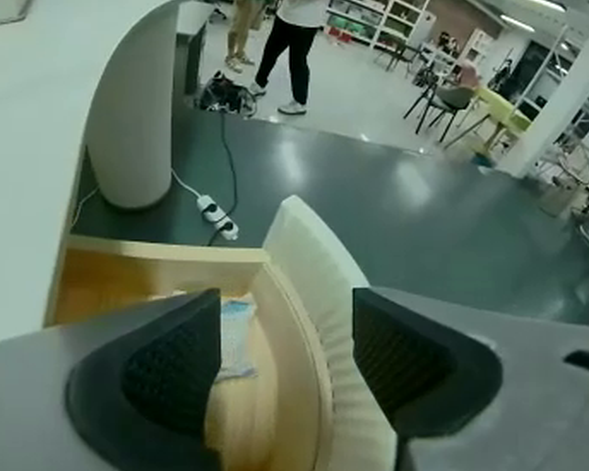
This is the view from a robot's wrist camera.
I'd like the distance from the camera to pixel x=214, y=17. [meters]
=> 3.225 m
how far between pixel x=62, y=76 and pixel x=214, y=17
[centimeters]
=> 484.9 cm
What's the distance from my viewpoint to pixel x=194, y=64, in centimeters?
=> 151.4 cm
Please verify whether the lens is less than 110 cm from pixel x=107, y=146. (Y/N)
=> Y
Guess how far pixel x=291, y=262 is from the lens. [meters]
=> 0.228 m
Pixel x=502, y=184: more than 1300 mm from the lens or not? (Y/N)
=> Y
